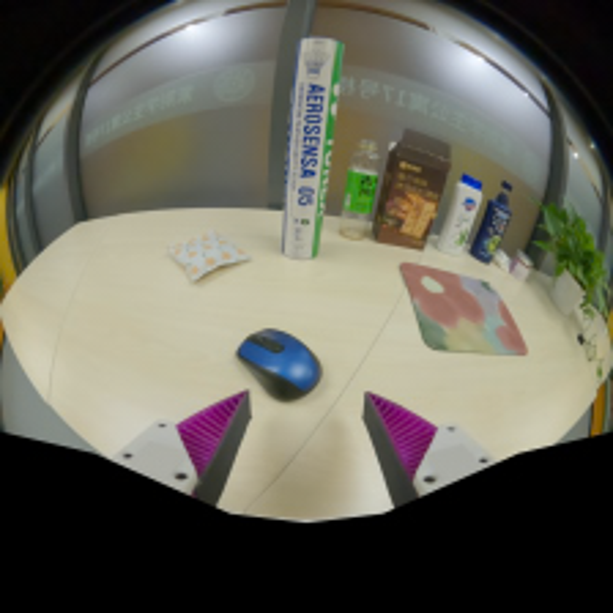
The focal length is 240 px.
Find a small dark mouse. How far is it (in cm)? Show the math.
Pixel: (283, 362)
Edges: (259, 383), (300, 342)
Size in the image = sqrt((300 - 259)^2 + (383 - 342)^2) = 58 px
Physical size: about 5.6 cm
Depth = focal length * physical size / size in the image = 240 * 5.6 / 58 = 23.2 cm
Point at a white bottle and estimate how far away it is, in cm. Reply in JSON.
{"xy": [463, 203], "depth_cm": 40.6}
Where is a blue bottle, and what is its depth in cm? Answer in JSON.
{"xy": [496, 217], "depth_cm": 41.3}
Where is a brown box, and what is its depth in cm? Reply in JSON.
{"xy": [417, 168], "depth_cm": 36.2}
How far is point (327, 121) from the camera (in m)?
0.252
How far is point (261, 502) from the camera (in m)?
0.147
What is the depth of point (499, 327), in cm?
32.5
